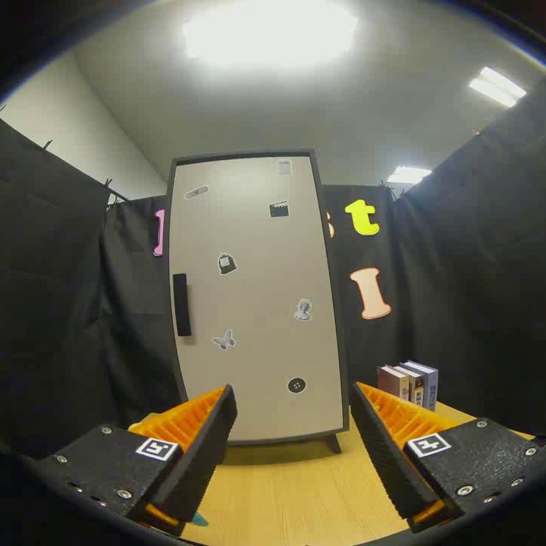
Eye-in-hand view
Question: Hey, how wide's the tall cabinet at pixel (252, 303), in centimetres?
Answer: 33.3 centimetres.

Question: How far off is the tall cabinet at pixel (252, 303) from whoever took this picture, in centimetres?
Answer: 49.7 centimetres.

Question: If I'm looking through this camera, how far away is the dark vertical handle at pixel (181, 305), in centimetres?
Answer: 46.0 centimetres.

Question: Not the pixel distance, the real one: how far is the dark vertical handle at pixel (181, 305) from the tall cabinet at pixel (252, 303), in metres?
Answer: 0.145 metres.

